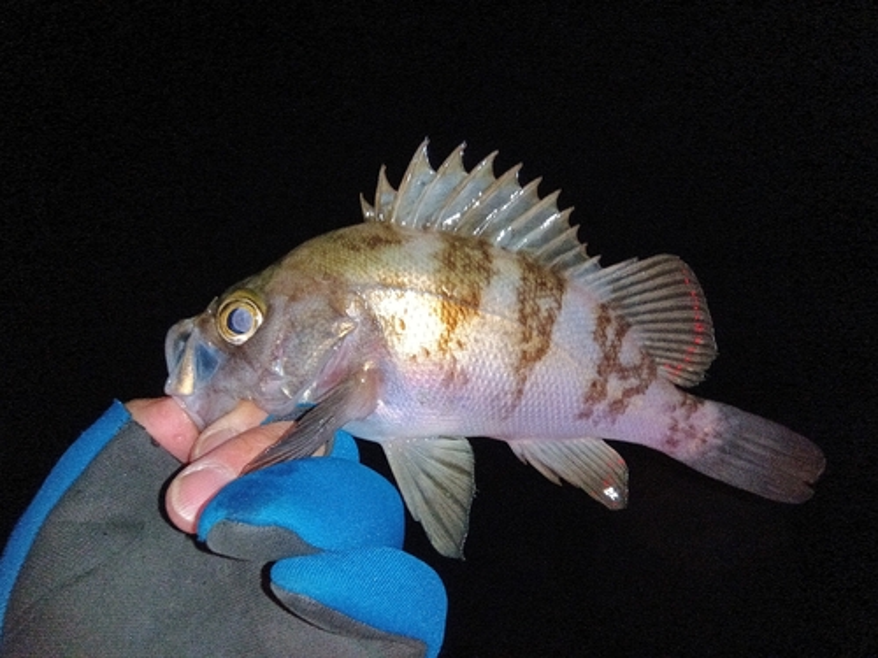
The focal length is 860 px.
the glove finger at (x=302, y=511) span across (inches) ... 1
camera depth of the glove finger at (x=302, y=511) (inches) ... 9
